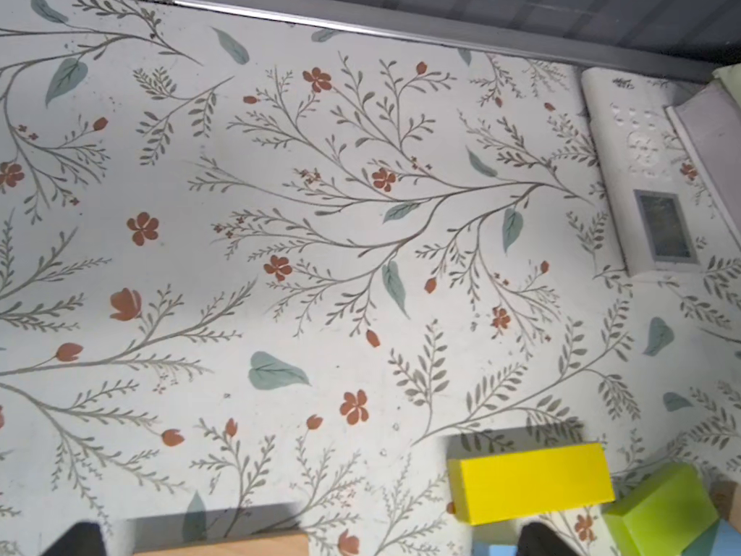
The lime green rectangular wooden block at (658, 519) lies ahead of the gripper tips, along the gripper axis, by 11.7 centimeters.
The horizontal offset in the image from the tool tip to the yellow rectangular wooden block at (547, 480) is 12.6 centimeters right.
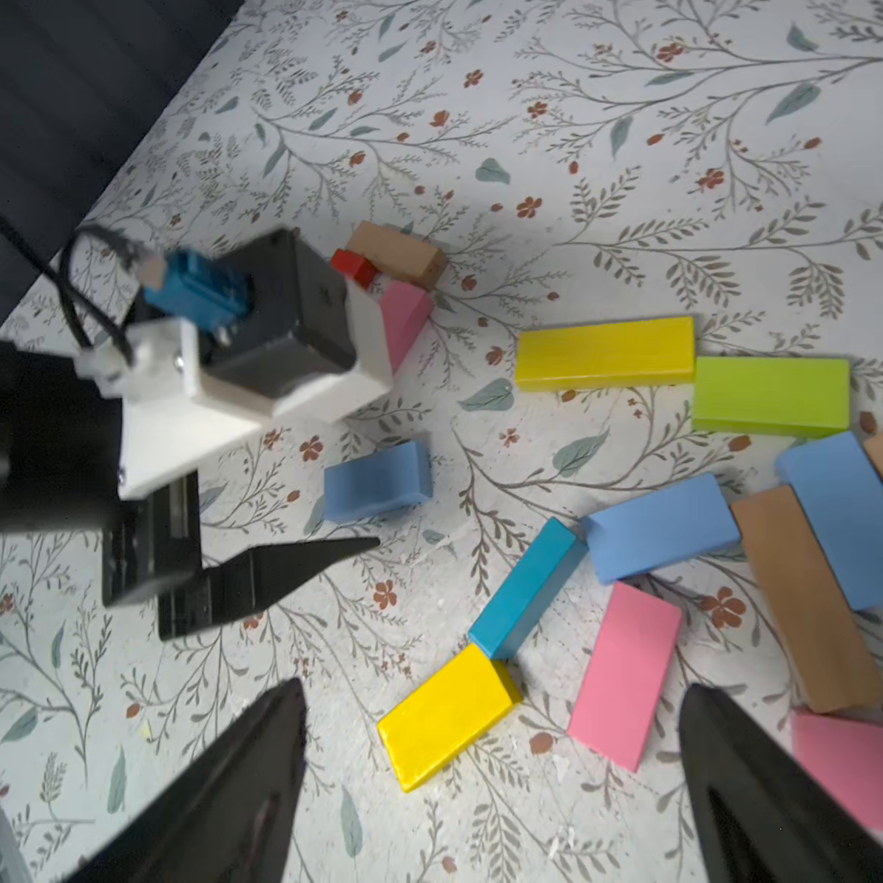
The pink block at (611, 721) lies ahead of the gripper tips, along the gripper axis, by 6.5 centimeters.
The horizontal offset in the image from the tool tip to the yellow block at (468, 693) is 1.4 centimeters left.
